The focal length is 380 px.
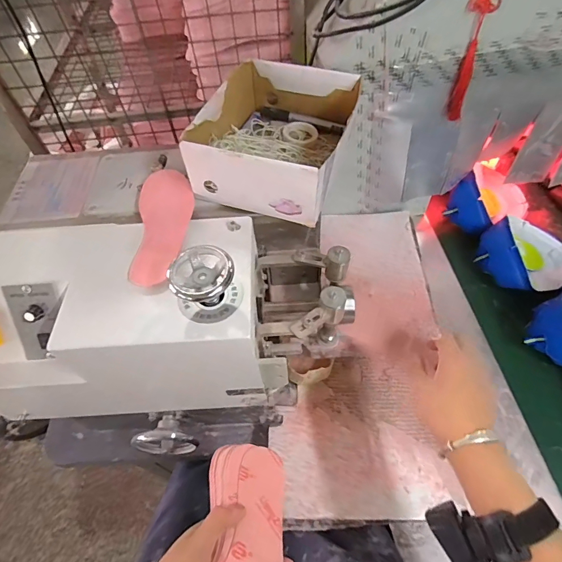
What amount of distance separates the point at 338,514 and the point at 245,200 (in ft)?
1.450

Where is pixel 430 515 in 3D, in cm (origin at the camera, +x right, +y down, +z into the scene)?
(14.6, 23.0, 37.3)

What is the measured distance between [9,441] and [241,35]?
4.680 ft

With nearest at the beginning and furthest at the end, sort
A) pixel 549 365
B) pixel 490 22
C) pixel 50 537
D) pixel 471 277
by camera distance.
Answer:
pixel 490 22 < pixel 549 365 < pixel 471 277 < pixel 50 537

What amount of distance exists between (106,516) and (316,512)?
952mm

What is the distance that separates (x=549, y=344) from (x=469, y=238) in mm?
286

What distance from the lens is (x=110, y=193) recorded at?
21.52 inches

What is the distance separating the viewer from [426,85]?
0.612 metres

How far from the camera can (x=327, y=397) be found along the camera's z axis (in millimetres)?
615

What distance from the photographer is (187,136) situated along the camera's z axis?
1.525 feet

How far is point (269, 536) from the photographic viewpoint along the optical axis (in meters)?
0.398

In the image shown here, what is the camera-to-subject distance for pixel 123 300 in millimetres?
418

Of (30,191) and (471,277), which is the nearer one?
(30,191)

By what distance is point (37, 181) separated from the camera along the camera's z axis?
0.578 m

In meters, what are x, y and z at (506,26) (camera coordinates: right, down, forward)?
(0.327, -0.369, 0.553)

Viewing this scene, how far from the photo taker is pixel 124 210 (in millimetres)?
528

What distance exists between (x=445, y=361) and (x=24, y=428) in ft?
4.619

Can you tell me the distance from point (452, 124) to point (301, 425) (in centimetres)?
57.6

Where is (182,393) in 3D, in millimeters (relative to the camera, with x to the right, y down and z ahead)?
(-166, 189, 639)

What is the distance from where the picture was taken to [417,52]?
0.571m

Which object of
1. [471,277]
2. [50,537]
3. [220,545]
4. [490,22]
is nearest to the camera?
[220,545]

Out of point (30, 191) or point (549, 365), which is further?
point (549, 365)

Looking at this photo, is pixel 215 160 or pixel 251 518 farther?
pixel 215 160
